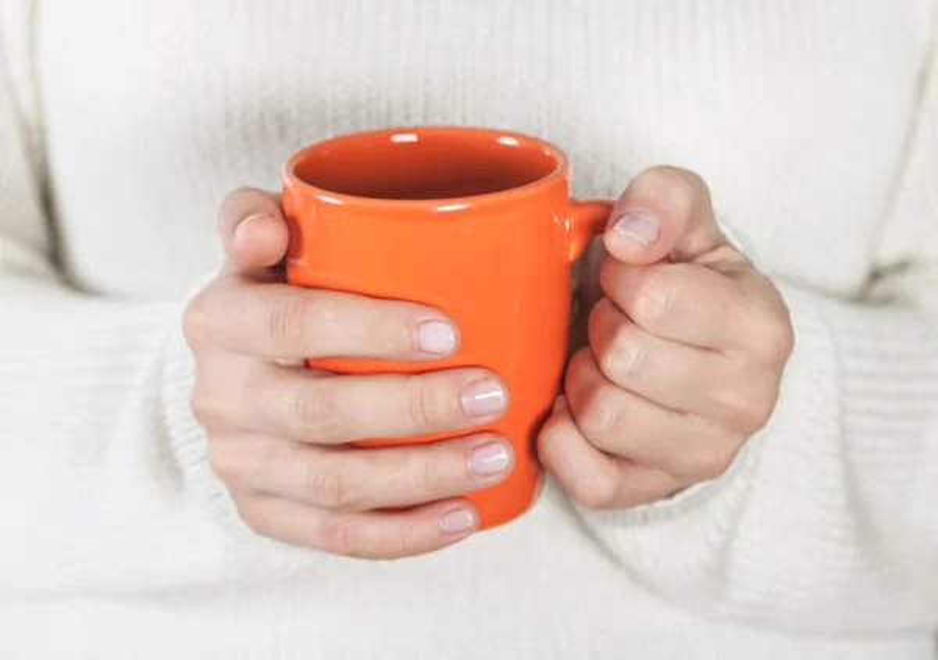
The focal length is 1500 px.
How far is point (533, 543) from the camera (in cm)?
56.6
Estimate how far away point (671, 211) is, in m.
0.45
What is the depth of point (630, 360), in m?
0.45
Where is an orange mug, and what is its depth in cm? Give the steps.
Location: (452, 258)
Edge pixels: (361, 133), (540, 484)
Size in the image = √((540 − 361)² + (484 − 133)²) = 394 px
Physical size ≈ 11.2 cm
Depth = focal length × physical size ÷ size in the image = 1500 × 11.2 ÷ 394 = 42.6 cm
